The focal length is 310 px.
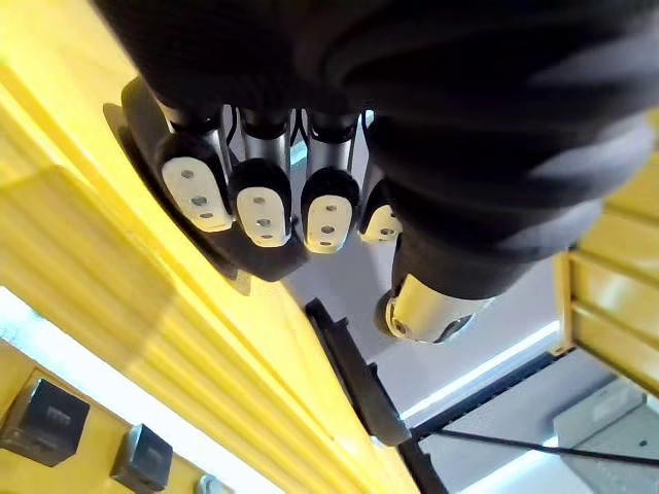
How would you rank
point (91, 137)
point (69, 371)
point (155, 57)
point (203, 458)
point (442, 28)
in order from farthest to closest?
point (203, 458) → point (69, 371) → point (91, 137) → point (155, 57) → point (442, 28)

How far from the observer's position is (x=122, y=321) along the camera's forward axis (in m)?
0.101

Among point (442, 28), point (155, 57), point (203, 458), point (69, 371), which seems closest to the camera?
point (442, 28)

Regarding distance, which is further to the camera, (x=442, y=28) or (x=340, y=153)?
(x=340, y=153)

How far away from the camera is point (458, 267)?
0.074m

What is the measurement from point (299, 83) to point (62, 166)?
0.073 metres

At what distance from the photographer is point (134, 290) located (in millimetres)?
101

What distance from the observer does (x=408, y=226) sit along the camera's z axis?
7.5 centimetres

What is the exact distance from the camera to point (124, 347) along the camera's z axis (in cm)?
10.3

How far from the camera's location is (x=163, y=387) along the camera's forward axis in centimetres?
11.7

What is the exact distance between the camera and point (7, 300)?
8.9 centimetres

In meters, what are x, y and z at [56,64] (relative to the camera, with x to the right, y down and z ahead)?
(-0.098, -0.067, 0.107)

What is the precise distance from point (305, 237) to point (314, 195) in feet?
0.091

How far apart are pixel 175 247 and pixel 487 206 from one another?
104 mm

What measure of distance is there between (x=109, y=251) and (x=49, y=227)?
0.015 meters

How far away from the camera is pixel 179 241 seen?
0.400 feet

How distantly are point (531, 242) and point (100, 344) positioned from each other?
124 mm

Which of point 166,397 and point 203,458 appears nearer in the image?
point 166,397

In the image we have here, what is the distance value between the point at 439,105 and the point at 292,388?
0.148m

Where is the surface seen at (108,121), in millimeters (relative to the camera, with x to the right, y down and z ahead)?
(-93, -54, 126)

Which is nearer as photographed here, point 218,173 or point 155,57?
point 155,57

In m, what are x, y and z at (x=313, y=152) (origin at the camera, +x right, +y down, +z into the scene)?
(-0.009, -0.040, 0.119)

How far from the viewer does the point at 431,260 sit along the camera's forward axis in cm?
7.7
